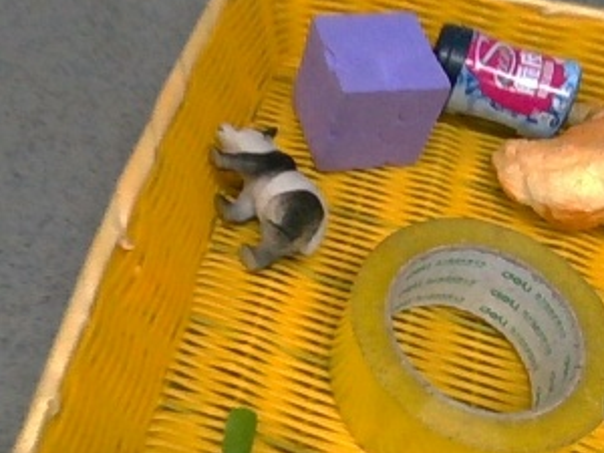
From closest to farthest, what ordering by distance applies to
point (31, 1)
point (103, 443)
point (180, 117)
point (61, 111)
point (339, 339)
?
point (103, 443) → point (339, 339) → point (180, 117) → point (61, 111) → point (31, 1)

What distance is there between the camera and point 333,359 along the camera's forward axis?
1.173ft

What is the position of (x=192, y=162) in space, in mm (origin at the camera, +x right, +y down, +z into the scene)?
(-54, -31, 387)

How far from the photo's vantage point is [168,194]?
36.2cm

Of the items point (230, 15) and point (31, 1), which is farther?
point (31, 1)

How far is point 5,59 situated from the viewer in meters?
0.47

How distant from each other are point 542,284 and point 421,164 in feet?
0.39

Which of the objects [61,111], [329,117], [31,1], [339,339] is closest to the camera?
[339,339]

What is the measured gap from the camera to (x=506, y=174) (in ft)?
1.43

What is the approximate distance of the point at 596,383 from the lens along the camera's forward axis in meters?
0.33

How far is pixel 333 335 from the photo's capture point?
0.38 meters

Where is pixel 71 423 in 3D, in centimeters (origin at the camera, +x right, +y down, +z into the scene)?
(-8.2, 7.0, 27.8)

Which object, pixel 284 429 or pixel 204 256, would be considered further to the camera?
pixel 204 256

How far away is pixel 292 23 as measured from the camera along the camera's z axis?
489mm

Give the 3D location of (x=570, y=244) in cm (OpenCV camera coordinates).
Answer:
(13.8, 0.9, 44.1)

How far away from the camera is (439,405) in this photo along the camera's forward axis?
312 millimetres

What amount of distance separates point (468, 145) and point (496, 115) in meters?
0.02

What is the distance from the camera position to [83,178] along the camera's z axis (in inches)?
16.62

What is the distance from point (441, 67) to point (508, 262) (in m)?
0.11

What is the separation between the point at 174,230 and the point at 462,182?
0.17 metres

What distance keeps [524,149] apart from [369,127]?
82 mm

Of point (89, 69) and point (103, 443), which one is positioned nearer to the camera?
point (103, 443)

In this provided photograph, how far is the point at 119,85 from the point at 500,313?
249 millimetres
